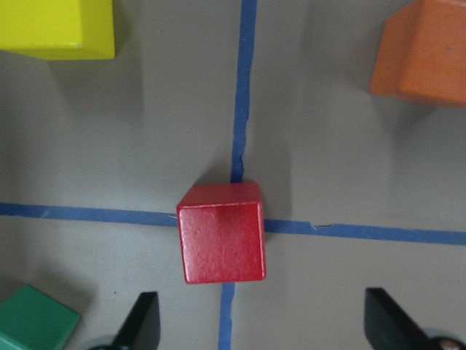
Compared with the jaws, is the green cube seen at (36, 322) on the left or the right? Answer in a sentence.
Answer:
To grasp the green cube seen at (36, 322), the jaws have to slide left.
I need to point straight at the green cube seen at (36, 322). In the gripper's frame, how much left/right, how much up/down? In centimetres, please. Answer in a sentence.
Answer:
It's 15.1 cm left and 5.4 cm down in the gripper's frame.
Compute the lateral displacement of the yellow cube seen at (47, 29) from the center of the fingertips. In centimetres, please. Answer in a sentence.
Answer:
The horizontal offset in the image from the tool tip to the yellow cube seen at (47, 29) is 10.9 cm left.
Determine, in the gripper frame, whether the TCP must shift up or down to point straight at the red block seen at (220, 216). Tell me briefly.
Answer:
You'd move up.
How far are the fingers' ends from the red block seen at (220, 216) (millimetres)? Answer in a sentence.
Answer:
The red block seen at (220, 216) sits 52 mm from the gripper's fingertips.
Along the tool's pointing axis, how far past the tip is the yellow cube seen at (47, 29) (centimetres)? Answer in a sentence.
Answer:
Along the tool axis, the yellow cube seen at (47, 29) sits beyond the tool tip by 2.9 cm.
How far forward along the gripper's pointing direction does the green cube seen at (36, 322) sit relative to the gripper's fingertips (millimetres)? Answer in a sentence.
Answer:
The approach depth from the fingertips to the green cube seen at (36, 322) is about 70 mm.
